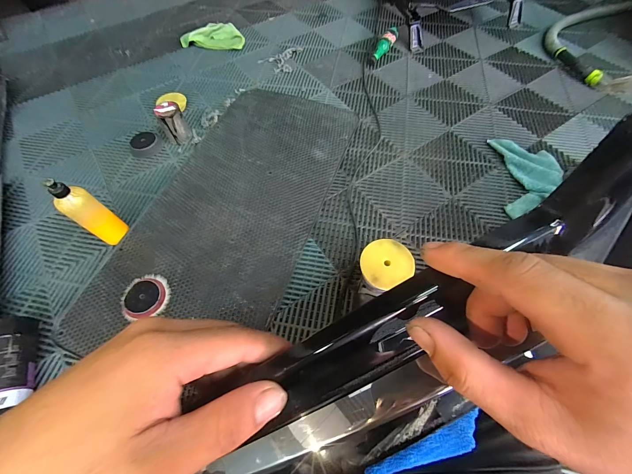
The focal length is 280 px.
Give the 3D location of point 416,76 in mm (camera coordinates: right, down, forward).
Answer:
(373, -594, 1023)

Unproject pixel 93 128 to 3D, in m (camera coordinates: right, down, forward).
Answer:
(-0.747, -0.365, 0.931)

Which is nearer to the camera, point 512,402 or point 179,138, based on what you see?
point 512,402

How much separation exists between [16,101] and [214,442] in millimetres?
1461

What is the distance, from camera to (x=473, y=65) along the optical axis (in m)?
1.047

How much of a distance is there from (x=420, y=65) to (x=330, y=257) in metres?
0.874

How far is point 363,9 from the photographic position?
4.199 ft

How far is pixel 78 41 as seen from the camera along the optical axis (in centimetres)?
120.9

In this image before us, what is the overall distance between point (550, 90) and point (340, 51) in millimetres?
772

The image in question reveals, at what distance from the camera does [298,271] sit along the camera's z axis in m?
0.669

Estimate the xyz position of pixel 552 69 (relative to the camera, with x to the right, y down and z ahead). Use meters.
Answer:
(0.865, -0.611, 1.011)

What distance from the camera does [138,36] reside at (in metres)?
1.213

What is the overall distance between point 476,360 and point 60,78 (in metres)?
1.555

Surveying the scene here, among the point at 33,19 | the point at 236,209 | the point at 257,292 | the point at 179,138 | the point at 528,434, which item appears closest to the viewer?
the point at 528,434

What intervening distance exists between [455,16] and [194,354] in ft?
5.227

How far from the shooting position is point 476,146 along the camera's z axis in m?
0.842

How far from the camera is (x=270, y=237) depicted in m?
0.708

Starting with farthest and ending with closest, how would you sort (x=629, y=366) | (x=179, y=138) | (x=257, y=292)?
(x=179, y=138)
(x=257, y=292)
(x=629, y=366)

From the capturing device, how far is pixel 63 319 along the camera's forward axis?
24.29 inches

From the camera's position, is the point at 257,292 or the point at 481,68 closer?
the point at 257,292

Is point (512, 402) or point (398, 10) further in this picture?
point (398, 10)

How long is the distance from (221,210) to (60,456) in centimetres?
68.2

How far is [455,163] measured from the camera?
826 millimetres
